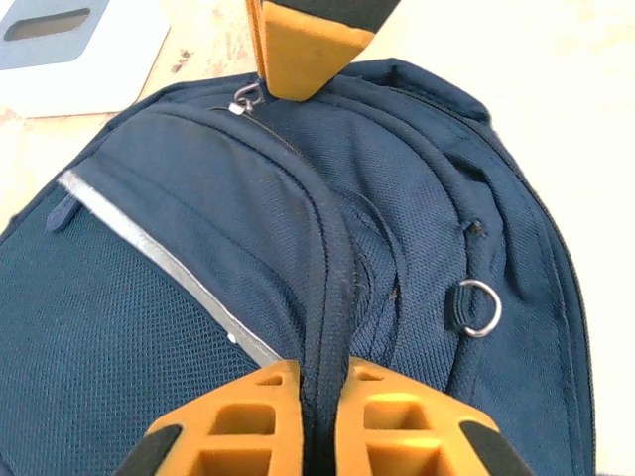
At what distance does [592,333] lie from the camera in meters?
0.182

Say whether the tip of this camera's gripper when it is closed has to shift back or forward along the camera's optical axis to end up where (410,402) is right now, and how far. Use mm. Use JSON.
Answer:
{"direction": "back", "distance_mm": 22}

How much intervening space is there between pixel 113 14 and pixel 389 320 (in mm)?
372

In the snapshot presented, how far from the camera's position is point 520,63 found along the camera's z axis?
0.249 metres

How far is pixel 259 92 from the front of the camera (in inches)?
5.83

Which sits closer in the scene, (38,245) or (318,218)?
(318,218)

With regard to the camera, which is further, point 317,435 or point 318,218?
point 318,218

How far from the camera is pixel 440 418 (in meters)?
0.065

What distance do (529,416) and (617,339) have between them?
0.084 metres

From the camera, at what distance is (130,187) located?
17.3 centimetres

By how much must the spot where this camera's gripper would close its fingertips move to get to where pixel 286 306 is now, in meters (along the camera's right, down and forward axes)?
(-0.009, -0.013, 0.022)

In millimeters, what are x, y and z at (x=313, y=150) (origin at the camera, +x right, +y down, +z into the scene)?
(0, -31, 139)

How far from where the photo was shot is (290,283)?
4.63 inches

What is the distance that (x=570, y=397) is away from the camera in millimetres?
136

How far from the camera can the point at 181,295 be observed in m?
0.148

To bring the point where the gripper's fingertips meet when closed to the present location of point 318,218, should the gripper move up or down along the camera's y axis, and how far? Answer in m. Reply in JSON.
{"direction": "up", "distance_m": 0.039}

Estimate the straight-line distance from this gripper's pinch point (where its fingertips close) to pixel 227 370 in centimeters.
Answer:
5.0

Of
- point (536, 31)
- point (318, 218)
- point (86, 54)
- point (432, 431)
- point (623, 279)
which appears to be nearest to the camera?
point (432, 431)

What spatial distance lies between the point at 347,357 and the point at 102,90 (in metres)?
0.371

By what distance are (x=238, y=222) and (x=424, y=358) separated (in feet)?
0.241

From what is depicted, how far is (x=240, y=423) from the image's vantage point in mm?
74

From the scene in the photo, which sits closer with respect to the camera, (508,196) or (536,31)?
(508,196)

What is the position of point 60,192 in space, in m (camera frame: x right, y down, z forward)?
(-0.144, -0.024, 0.218)

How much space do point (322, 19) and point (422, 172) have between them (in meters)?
0.057

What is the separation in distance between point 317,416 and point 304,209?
2.16 inches

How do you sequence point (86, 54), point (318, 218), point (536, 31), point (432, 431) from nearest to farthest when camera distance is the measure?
point (432, 431) → point (318, 218) → point (536, 31) → point (86, 54)

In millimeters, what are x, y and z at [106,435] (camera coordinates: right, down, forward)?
(-77, 75, 142)
